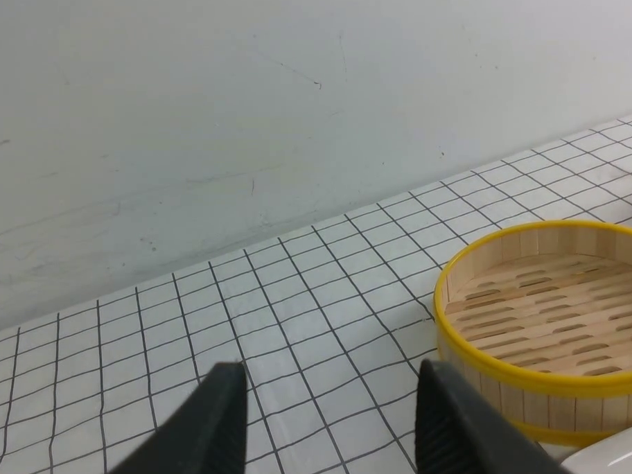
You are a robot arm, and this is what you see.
Query: depth from camera for the spot at (299, 351)
Answer in m. Round it. Leave out the unit.
Result: 0.64
Query: Tell me the distance from the viewpoint to the spot at (254, 428). Answer in m. Round it. Leave out the unit.
Result: 0.57
Query: The spot at (578, 366) and the spot at (228, 106): which one is nearer to the camera?
Result: spot at (578, 366)
Query: Which of these two is further from the camera: the spot at (92, 429), the spot at (13, 344)?
Result: spot at (13, 344)
Query: Let me know the depth of the spot at (470, 292). Answer in m. Round it. Leave out the unit.
Result: 0.62
Query: How far from the spot at (254, 428) is the spot at (299, 351), in m? Round it. Leave out the unit.
Result: 0.10
